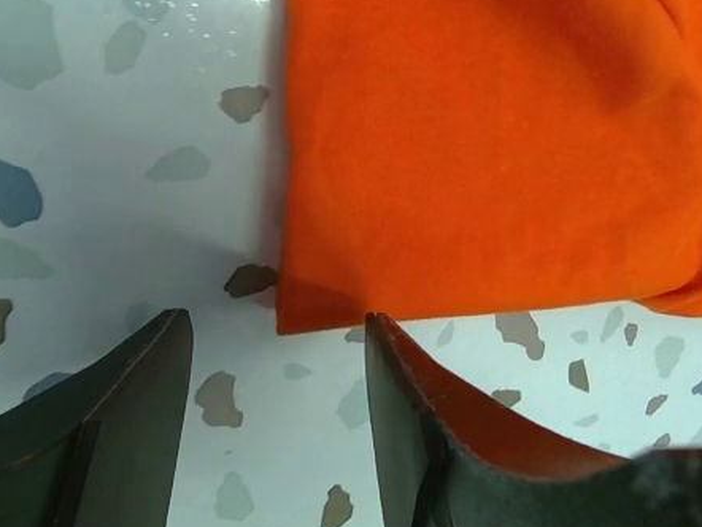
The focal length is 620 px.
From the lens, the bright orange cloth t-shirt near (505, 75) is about 152 mm away.
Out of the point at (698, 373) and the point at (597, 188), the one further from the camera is the point at (698, 373).
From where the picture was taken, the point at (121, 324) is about 144 mm away.
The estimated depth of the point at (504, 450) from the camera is 75 mm.
